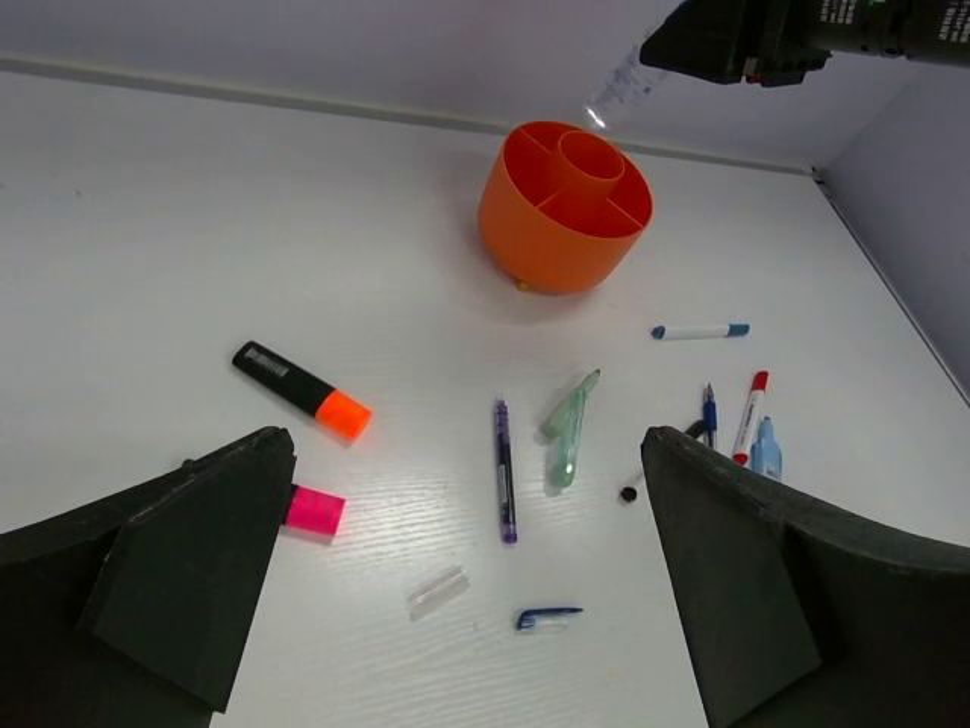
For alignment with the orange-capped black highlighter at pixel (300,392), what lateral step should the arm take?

12.5 centimeters left

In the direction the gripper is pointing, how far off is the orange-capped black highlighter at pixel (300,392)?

around 16.9 centimeters

